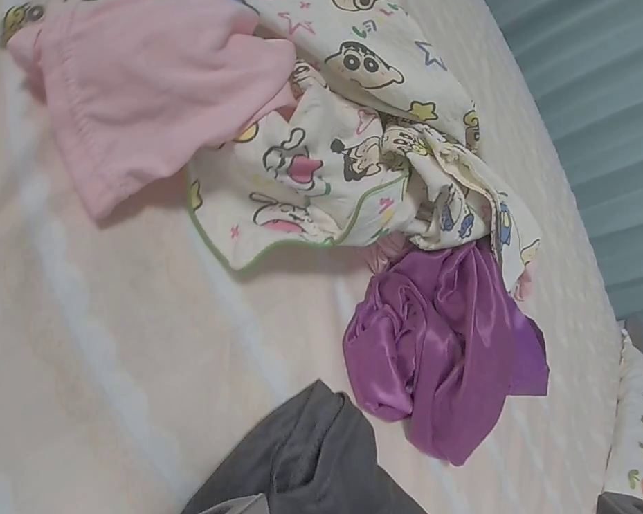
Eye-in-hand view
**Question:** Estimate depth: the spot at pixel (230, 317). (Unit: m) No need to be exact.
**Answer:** 0.21 m

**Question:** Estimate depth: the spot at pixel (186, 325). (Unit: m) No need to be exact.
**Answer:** 0.19 m

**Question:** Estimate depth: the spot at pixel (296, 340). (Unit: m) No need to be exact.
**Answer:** 0.23 m

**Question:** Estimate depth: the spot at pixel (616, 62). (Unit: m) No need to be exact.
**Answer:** 0.92 m

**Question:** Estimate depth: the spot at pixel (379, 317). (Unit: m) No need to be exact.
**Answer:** 0.25 m

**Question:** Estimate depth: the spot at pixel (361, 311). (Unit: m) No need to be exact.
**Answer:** 0.26 m

